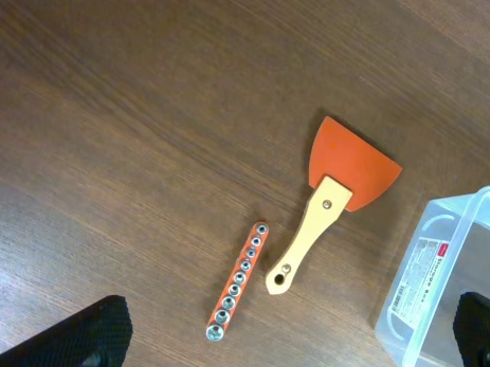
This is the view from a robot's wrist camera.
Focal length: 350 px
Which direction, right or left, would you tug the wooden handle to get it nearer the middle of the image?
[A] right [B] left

B

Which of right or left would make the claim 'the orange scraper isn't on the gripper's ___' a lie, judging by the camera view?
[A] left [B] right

B

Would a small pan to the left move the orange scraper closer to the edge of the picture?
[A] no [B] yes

B

